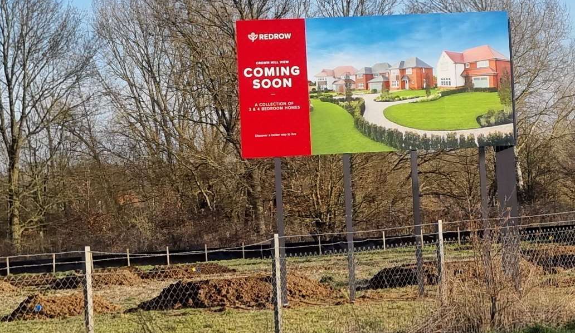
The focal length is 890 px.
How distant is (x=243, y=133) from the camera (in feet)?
64.8

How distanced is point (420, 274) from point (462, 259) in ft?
9.18

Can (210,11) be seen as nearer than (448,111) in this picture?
No

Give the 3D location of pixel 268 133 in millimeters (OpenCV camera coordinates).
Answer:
(-412, -732, 19909)

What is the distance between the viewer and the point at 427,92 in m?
21.0

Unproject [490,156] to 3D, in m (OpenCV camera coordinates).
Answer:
(11.84, -0.59, 51.48)

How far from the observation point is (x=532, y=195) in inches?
1839

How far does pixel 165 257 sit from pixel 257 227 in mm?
4568

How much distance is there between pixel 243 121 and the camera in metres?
19.6

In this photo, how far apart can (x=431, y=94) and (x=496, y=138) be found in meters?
1.92

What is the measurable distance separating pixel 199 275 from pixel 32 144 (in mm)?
20897

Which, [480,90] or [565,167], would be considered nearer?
[480,90]

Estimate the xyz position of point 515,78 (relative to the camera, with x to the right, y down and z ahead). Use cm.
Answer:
(1120, -435, 4337)

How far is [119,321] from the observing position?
18659 millimetres

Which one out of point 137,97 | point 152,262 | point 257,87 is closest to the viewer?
point 257,87

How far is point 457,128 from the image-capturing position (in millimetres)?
21014

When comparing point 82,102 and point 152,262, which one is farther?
point 82,102

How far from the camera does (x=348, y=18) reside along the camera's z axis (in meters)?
20.8

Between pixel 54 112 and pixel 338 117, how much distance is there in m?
29.5

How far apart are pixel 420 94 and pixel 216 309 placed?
22.6 ft

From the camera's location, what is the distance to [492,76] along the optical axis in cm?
2106

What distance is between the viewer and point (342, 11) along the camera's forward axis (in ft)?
157

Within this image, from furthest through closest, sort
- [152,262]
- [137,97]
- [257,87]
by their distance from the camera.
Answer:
[137,97], [152,262], [257,87]
